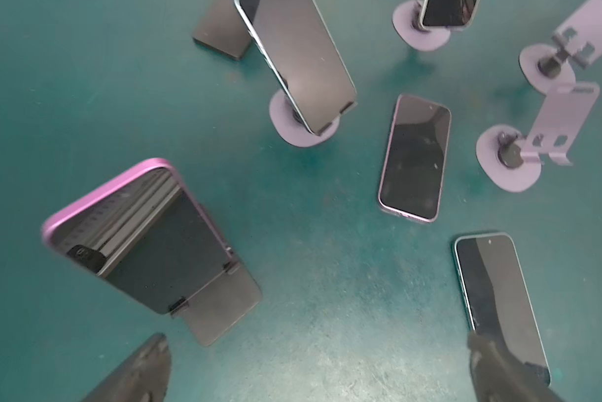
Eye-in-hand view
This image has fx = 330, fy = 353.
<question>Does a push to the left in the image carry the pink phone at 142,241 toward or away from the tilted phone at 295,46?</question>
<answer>away from</answer>
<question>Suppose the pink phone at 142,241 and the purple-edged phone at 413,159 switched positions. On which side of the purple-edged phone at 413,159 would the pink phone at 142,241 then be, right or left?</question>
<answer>right</answer>
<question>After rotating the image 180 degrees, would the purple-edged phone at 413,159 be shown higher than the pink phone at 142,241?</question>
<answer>no</answer>
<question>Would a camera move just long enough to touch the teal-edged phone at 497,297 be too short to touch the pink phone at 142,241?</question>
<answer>no</answer>
